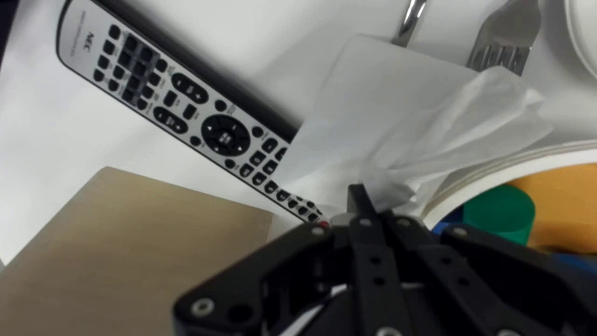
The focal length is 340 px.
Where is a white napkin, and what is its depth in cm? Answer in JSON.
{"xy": [388, 150], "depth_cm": 15.0}
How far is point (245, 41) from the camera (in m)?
0.18
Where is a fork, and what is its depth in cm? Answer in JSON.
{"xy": [509, 31], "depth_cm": 15.6}
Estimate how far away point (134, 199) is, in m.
0.24
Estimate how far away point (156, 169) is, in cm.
25.1
